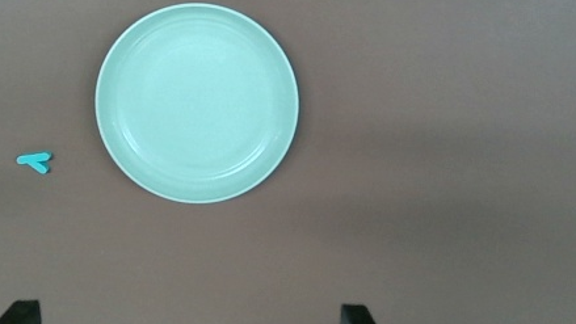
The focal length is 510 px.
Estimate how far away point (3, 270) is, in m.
0.568
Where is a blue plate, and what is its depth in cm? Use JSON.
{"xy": [197, 96], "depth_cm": 51.6}
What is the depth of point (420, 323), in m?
0.576
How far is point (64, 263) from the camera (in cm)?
56.5
